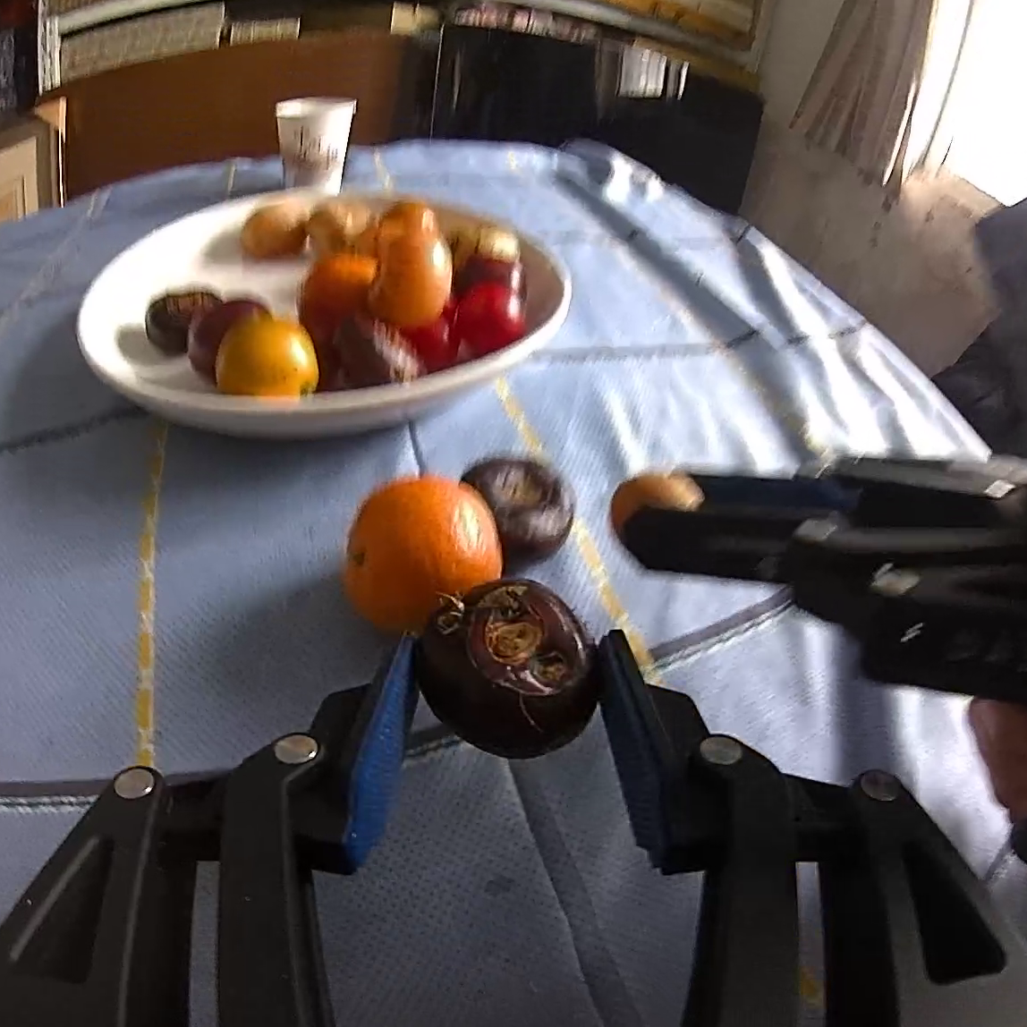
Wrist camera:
When the chestnut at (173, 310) is pulled away from the dark purple fruit at (506, 657), which side of the chestnut goes last, left or right?
(A) left
(B) right
(B)
Swiping on a touchscreen showing this image from the dark purple fruit at (506, 657) straight over to the chestnut, would the swipe go left or right?
(A) right
(B) left
(B)
Sweeping your eyes across from the left edge, would the paper cup be seen before or after the midpoint?
(A) before
(B) after
(A)
Would the lens need a longer focus distance for the paper cup than for the dark purple fruit at (506, 657)?
(A) no
(B) yes
(B)
Suppose a sound pulse were emitted from the camera. Which would it hit later, the chestnut or the paper cup?
(A) the chestnut
(B) the paper cup
(B)
Which side of the image, right or left, is nearer to the paper cup?
(A) left
(B) right
(A)
